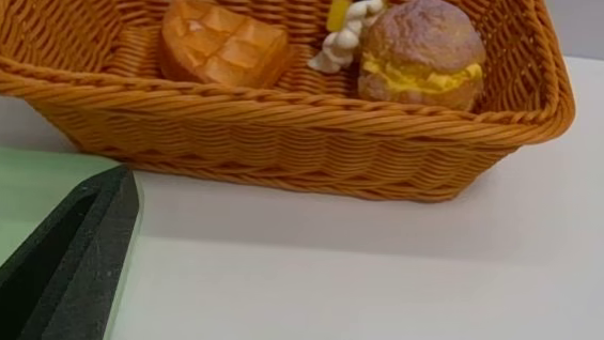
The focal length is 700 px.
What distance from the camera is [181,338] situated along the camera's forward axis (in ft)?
1.072

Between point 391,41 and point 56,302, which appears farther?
point 391,41

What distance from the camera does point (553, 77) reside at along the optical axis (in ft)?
1.165

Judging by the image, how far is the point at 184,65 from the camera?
397 mm

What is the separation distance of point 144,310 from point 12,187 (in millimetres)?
110

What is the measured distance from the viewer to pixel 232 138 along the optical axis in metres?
0.358

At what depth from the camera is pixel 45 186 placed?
38.7 cm

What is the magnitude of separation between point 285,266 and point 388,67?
0.428 feet

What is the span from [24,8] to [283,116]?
6.42 inches

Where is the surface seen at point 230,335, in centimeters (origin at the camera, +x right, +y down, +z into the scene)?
(-3.4, 7.9, 33.1)

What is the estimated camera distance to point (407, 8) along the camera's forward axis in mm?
408

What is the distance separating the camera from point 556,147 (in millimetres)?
457

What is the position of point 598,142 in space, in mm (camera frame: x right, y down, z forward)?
(201, -18, 463)

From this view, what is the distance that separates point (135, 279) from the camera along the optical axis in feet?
1.150

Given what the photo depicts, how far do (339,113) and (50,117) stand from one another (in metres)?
0.148

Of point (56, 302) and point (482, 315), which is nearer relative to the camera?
point (56, 302)

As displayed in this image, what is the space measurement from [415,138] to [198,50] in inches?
5.69

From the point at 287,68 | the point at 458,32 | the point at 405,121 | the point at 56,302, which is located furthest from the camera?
the point at 287,68

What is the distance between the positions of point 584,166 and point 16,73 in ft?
1.107

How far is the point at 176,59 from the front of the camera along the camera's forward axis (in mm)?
401

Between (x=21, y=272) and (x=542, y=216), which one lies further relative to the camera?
(x=542, y=216)

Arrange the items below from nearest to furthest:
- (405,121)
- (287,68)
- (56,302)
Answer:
(56,302)
(405,121)
(287,68)

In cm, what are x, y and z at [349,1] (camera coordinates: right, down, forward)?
(3.1, -10.7, 45.2)
